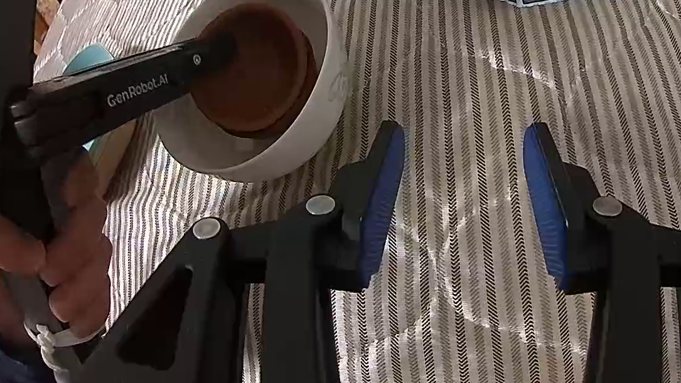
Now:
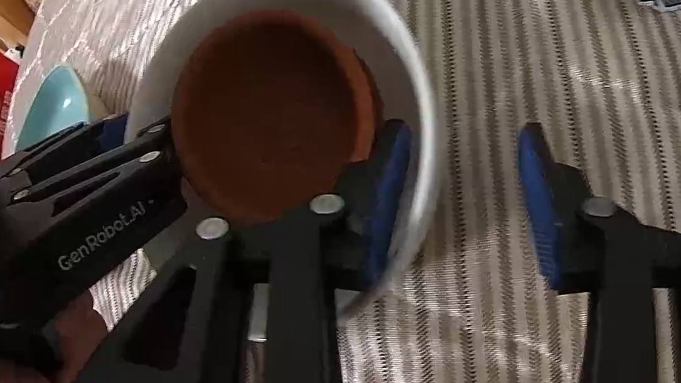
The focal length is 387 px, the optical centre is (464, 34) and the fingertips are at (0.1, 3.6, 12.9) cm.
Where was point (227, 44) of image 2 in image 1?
[221, 27]
